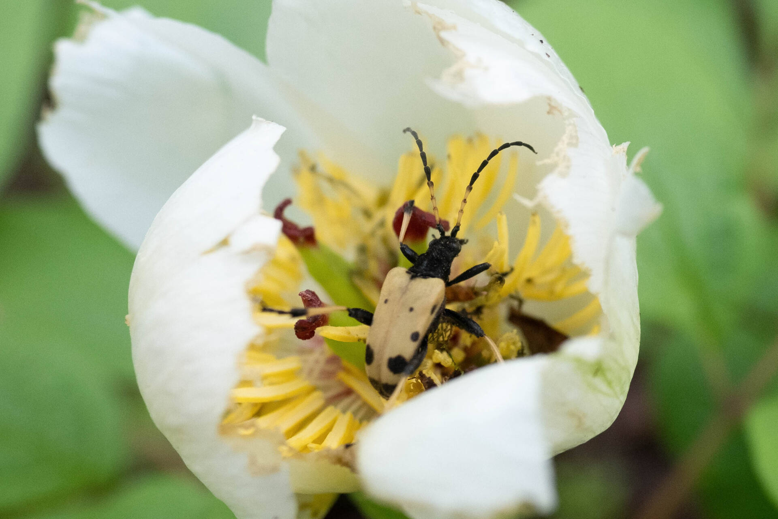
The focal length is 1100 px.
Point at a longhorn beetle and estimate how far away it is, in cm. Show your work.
Location: (413, 296)
Opposite edges: (373, 387), (504, 144)
Size in pixels = √((504 − 373)² + (387 − 144)²) = 276 px
Physical size ≈ 3.0 cm
Depth = focal length × physical size / size in pixels = 1100 × 3.0 / 276 = 12.0 cm
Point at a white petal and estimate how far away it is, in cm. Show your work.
Location: (152, 113)
Opposite edges: (45, 153), (267, 71)
Size in pixels = √((267 − 45)² + (153 − 71)²) = 237 px
Physical size ≈ 3.0 cm
Depth = focal length × physical size / size in pixels = 1100 × 3.0 / 237 = 13.9 cm
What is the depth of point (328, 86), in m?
0.134
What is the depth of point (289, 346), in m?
0.137
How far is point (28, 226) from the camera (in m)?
0.177
